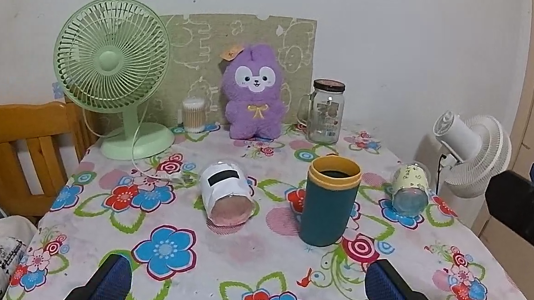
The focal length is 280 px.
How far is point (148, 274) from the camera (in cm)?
30.8
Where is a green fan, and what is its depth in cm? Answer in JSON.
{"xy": [112, 50], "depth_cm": 39.9}
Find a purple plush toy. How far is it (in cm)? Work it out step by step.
Location: (252, 79)
Opposite edges: (225, 94), (279, 90)
Apparent size = √((279 - 225)² + (94 - 90)²) = 54 px
True size ≈ 12.4 cm
Depth = focal length · true size / apparent size = 280 · 12.4 / 54 = 64.3 cm
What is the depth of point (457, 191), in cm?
71.8
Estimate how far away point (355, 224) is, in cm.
39.4
